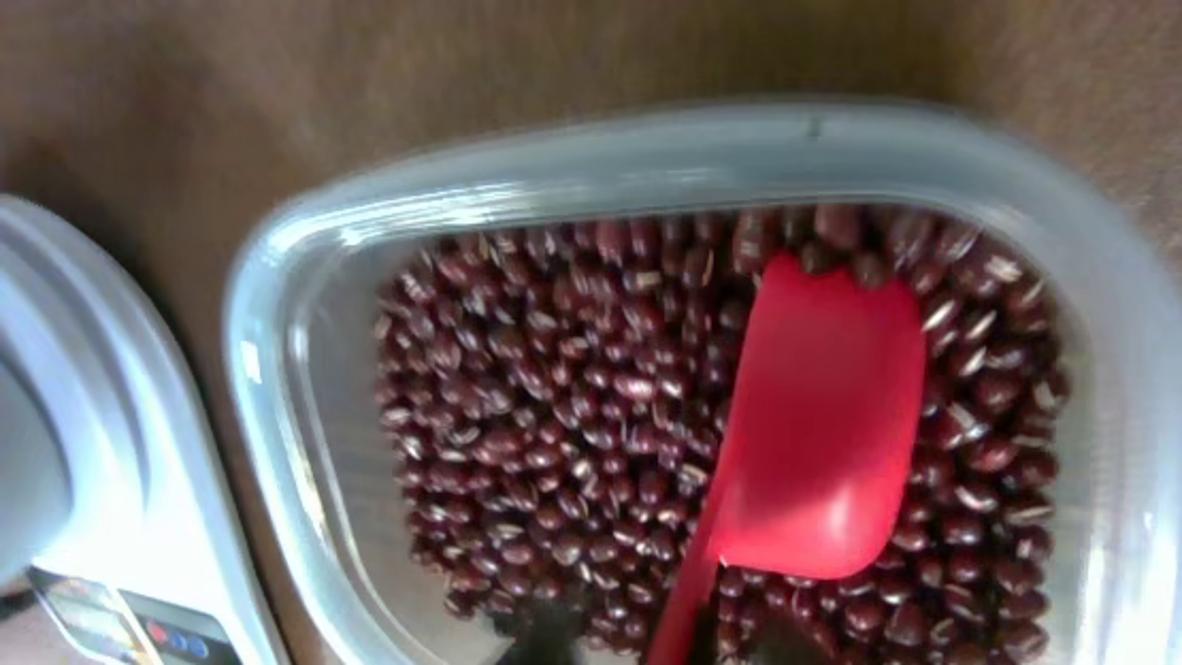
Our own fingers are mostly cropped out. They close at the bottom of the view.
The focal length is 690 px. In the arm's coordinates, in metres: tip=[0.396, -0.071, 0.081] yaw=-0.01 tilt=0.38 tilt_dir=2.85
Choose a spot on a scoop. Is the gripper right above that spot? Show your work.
Scoop: at (812, 472)
Where the gripper would land: (723, 553)
Error right in the picture: about 0.013 m
Error up in the picture: about 0.015 m
Picture right, in the arm's axes = (cos(yaw), sin(yaw)) = (cos(-0.01), sin(-0.01)) = (1.000, -0.010)
Picture up, in the arm's axes = (-sin(yaw), cos(yaw)) = (0.010, 1.000)
Move = error right * picture right + error up * picture up = 0.013 * (1.000, -0.010) + 0.015 * (0.010, 1.000) = (0.013, 0.015) m
Goal = tip + move = (0.396, -0.071) + (0.013, 0.015) = (0.409, -0.056) m
Length of the move = sqrt(0.013^2 + 0.015^2) = 0.01985 m
Lined up (within 0.02 m)? 0.01985 < 0.02, so yes
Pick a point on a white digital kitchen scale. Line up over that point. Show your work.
White digital kitchen scale: at (120, 531)
Where the gripper would land: (723, 553)
Error right in the picture: about -0.245 m
Error up in the picture: about -0.070 m (measured parallel to the ground, though from here the point appears above the landing spot)
Picture right, in the arm's axes = (cos(yaw), sin(yaw)) = (cos(-0.01), sin(-0.01)) = (1.000, -0.010)
Picture up, in the arm's axes = (-sin(yaw), cos(yaw)) = (0.010, 1.000)
Move = error right * picture right + error up * picture up = -0.245 * (1.000, -0.010) + (-0.070) * (0.010, 1.000) = (-0.246, -0.068) m
Goal = tip + move = (0.396, -0.071) + (-0.246, -0.068) = (0.150, -0.139) m
Length of the move = sqrt((-0.246)^2 + (-0.068)^2) = 0.255 m
Lined up to begin with (within 0.02 m)? 0.255 >= 0.02, so no
